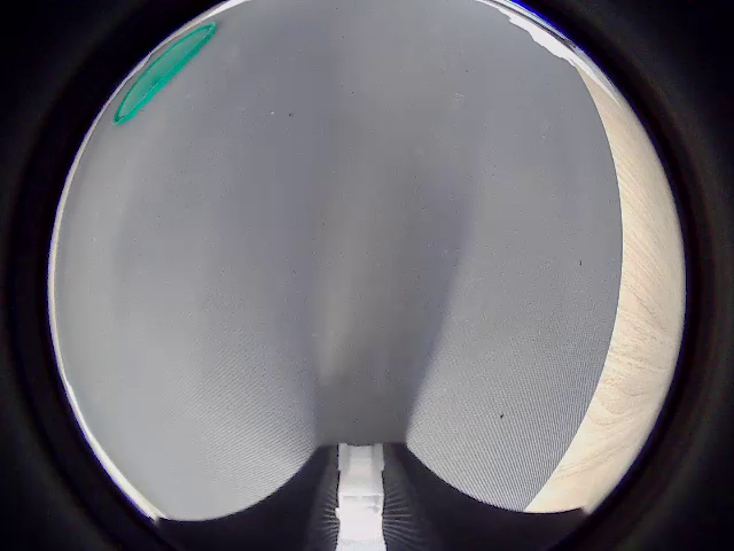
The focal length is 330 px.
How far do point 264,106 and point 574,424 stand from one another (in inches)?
6.10

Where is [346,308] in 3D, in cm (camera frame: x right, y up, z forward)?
(-0.6, -0.6, 8.2)

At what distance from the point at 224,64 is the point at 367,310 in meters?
0.114

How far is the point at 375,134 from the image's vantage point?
80 mm

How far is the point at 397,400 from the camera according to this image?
83 millimetres

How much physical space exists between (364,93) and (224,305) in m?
0.074

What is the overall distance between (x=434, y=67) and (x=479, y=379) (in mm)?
98

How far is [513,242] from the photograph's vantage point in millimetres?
80

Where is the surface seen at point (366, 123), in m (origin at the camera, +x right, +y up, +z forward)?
(-0.001, 0.045, 0.080)

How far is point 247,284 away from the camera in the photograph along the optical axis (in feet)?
0.270

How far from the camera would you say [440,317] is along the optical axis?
8.1cm

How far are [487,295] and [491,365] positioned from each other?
0.020m

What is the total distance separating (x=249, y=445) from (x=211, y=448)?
17 millimetres

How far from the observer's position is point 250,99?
8.0cm

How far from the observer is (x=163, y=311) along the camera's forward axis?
3.28 inches

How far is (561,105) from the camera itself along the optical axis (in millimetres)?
76

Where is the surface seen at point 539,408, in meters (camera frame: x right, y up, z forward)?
(0.055, -0.040, 0.082)

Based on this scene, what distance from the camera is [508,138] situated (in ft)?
0.257
